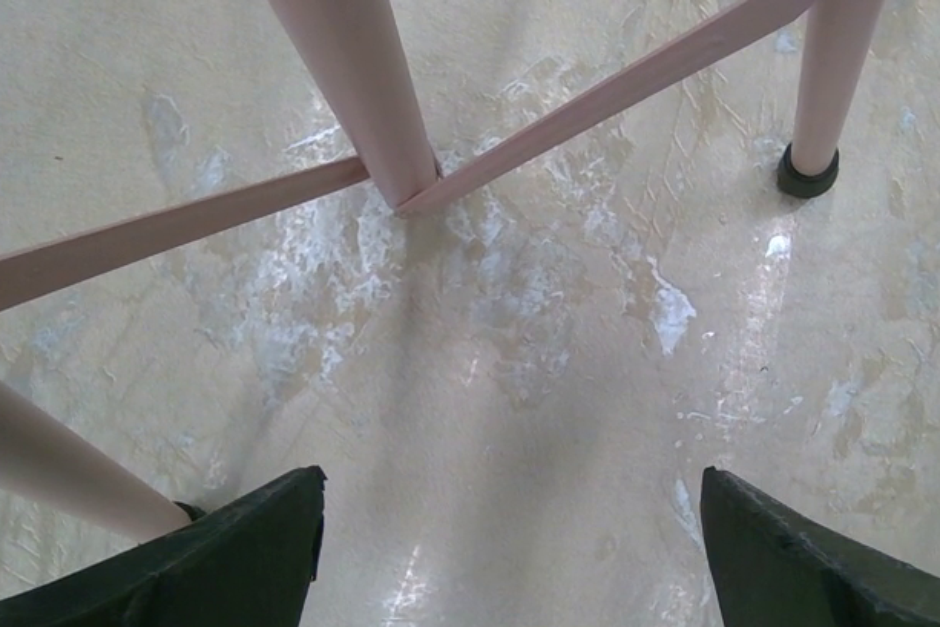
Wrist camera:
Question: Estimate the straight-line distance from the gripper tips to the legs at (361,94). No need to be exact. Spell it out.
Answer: Eighty-eight millimetres

